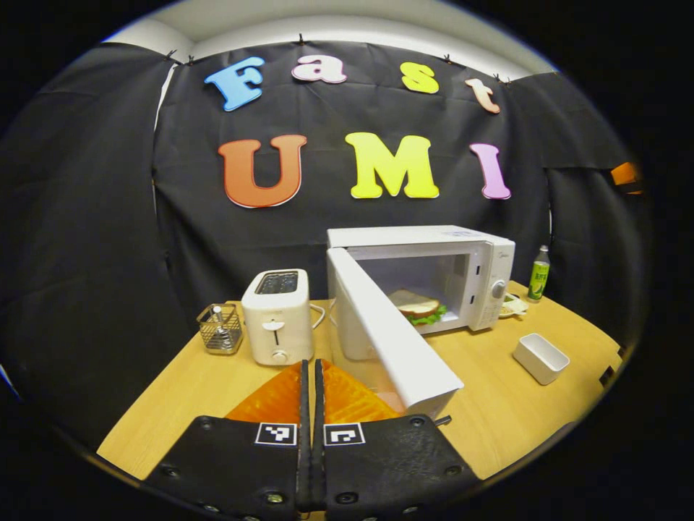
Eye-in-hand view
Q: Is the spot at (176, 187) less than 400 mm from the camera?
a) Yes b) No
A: b)
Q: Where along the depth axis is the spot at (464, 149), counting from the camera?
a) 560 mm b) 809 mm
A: b)
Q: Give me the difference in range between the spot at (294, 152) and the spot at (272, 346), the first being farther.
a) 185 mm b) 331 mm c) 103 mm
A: b)
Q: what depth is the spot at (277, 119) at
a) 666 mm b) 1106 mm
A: a)
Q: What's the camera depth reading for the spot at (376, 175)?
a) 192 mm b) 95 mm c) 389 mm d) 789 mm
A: d)
